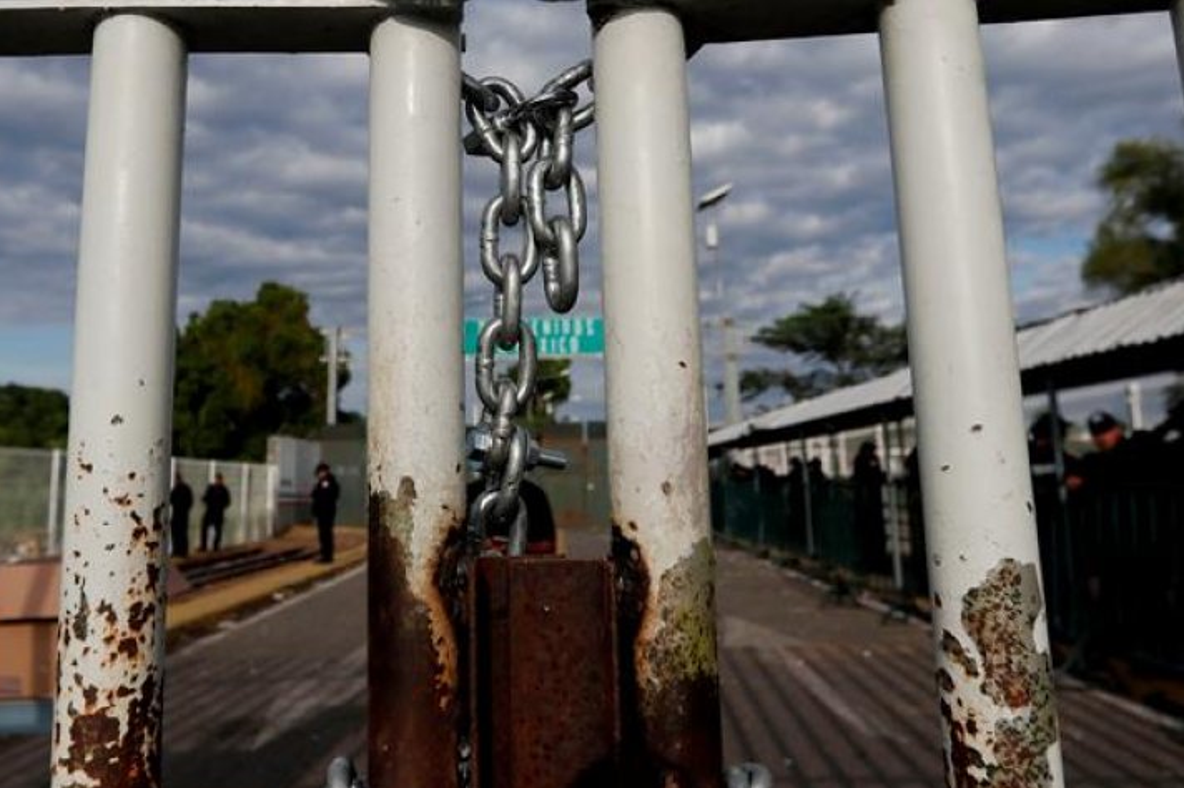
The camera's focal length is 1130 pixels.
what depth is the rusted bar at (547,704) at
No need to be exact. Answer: 608 millimetres
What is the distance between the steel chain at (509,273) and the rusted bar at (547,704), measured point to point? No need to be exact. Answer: 239 millimetres
